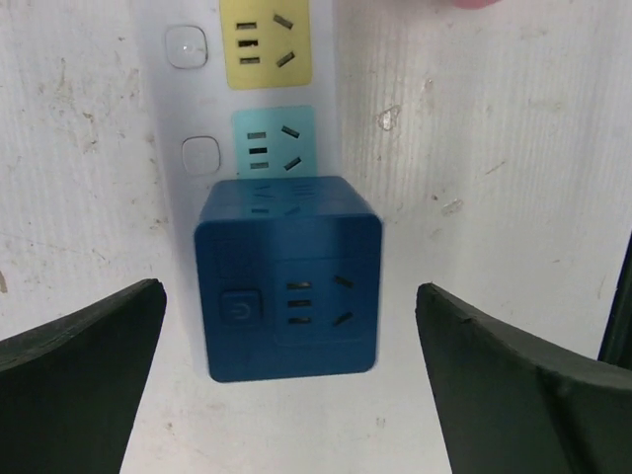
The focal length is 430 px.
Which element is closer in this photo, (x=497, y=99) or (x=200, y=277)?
(x=200, y=277)

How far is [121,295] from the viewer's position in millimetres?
122

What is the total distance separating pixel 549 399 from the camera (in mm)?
70

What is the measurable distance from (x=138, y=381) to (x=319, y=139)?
115 mm

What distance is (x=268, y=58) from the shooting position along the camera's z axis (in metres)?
0.169

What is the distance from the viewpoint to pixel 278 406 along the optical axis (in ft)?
0.850

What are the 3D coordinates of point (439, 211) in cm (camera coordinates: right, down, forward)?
(6.6, -1.3, 23.0)

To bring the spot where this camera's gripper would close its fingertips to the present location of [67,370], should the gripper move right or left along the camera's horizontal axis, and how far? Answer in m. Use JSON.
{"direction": "left", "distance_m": 0.043}

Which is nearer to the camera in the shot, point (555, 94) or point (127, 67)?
point (127, 67)

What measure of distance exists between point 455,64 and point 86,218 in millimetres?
196

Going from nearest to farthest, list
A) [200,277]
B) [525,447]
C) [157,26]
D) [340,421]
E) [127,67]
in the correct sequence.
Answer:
[525,447]
[200,277]
[157,26]
[127,67]
[340,421]

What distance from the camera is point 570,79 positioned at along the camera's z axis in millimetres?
215

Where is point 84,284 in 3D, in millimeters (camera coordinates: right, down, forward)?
(-123, 25, 221)

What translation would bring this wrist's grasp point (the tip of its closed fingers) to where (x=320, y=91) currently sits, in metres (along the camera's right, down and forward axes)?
(0.011, -0.078, 0.026)

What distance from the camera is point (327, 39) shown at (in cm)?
16.9

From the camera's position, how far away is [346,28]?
0.643 ft

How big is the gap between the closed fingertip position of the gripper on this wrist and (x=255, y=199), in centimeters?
3.4

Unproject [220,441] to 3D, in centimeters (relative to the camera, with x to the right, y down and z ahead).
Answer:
(-6.0, 12.8, 26.3)

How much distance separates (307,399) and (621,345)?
20.0 centimetres

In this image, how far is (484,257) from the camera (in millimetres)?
241

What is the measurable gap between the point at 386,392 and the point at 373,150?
0.149 meters

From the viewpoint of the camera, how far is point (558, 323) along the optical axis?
261 mm

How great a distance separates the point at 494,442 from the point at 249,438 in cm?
20.9

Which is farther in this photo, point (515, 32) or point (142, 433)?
point (142, 433)

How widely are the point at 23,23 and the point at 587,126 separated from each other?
0.896 feet

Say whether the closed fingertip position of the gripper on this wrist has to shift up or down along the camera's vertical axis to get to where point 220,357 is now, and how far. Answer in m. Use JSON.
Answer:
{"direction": "down", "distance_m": 0.022}

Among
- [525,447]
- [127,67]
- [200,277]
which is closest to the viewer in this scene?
[525,447]
